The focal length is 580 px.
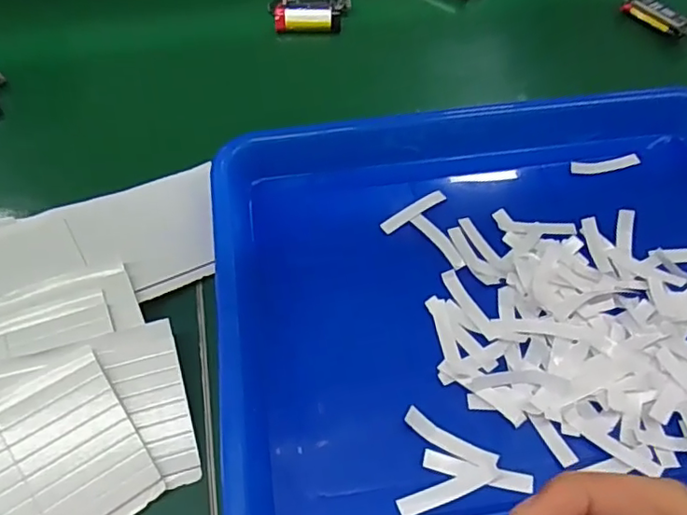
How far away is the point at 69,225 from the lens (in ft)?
1.06

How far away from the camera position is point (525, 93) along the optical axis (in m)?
0.95

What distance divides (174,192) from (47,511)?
18.2 cm

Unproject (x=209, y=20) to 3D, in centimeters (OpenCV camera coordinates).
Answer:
(-24.1, -42.5, 102.5)

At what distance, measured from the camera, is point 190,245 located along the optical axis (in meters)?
0.33

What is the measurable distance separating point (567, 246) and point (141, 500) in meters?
0.25

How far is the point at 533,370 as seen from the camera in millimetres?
287

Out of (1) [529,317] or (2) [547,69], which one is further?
(2) [547,69]

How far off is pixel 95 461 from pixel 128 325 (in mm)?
68

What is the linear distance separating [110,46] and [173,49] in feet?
0.35

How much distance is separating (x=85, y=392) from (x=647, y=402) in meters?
0.27

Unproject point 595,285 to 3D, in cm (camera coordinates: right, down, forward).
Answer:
(13.6, 1.5, 31.7)

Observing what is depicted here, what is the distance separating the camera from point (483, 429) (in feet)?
0.90

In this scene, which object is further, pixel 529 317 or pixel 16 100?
pixel 16 100

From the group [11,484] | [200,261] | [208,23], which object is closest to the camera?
[11,484]

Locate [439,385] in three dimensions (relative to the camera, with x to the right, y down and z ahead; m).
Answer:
(0.048, 0.064, 0.289)

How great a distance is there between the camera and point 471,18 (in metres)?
0.92

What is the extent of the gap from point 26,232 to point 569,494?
0.30 m

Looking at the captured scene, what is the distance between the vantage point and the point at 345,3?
0.50m

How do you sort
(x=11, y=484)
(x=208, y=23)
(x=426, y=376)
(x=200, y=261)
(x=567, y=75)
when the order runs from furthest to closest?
(x=208, y=23) > (x=567, y=75) > (x=200, y=261) > (x=426, y=376) > (x=11, y=484)

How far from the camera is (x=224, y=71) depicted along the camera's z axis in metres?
1.08

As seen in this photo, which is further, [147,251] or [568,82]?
[568,82]

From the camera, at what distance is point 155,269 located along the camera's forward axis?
31.5 centimetres
